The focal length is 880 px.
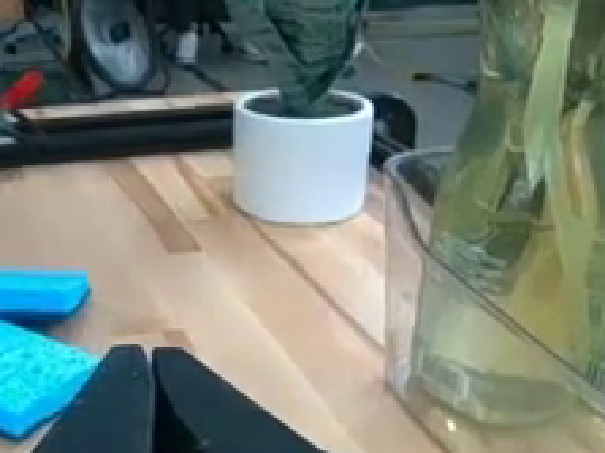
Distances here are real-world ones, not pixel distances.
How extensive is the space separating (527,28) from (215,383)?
30.3cm

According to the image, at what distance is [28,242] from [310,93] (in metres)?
0.216

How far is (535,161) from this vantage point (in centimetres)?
37.8

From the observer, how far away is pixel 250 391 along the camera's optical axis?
429mm

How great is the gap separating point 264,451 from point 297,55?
0.540m

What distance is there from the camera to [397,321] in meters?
0.438

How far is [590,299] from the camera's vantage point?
1.323 ft

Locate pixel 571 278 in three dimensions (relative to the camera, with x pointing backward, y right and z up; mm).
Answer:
(-389, 103, -21)

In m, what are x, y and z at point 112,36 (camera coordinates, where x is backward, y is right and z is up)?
(-3.993, -0.867, 0.874)

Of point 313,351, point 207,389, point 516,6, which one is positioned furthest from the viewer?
point 313,351

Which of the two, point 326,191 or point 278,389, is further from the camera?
point 326,191

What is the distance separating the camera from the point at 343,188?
0.632m

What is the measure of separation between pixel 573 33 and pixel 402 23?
5.163 meters

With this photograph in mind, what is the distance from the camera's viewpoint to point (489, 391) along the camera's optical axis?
40.3 cm

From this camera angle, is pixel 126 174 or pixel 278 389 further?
pixel 126 174

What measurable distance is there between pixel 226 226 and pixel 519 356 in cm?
26.8

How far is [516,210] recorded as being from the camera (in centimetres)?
38.0

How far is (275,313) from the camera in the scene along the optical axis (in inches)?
19.92

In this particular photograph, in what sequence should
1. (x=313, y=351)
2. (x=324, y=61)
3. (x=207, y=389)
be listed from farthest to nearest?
(x=324, y=61) → (x=313, y=351) → (x=207, y=389)

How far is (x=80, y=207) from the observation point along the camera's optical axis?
24.76 inches

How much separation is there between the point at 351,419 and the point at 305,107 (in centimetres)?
27.1

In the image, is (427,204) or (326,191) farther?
(326,191)

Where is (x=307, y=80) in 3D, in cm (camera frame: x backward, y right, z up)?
(-61.3, 0.1, 9.8)
